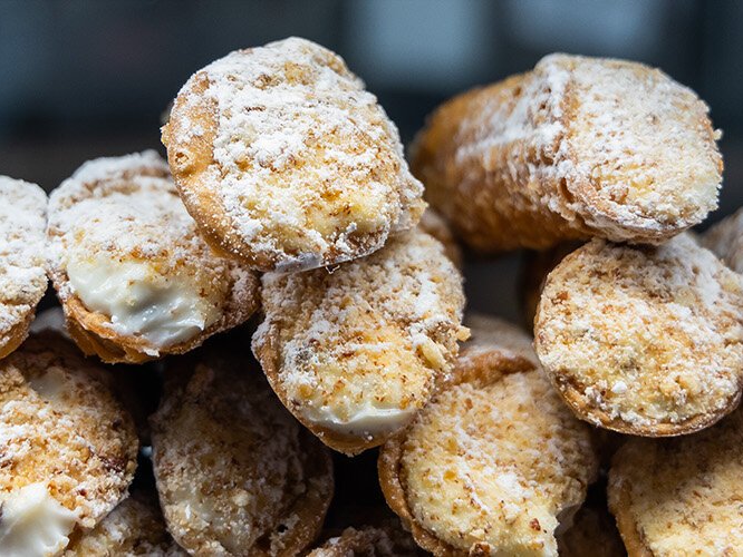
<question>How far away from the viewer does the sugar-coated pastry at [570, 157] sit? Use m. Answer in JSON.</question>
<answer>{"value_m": 0.338}</answer>
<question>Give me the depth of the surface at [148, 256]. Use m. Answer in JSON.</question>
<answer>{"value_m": 0.332}</answer>
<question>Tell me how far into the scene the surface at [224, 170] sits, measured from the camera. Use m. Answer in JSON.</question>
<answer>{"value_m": 0.312}</answer>
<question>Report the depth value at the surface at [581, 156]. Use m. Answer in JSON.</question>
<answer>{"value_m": 0.336}</answer>
